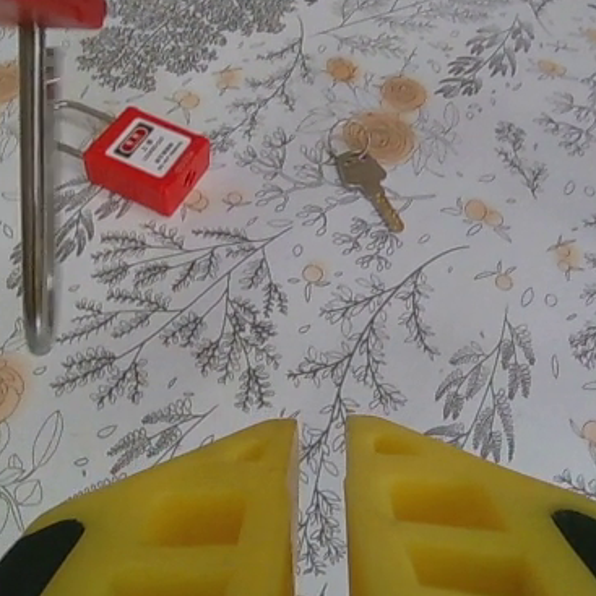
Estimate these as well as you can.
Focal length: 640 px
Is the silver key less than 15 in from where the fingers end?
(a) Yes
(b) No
(a) Yes
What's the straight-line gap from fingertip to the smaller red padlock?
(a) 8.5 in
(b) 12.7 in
(a) 8.5 in
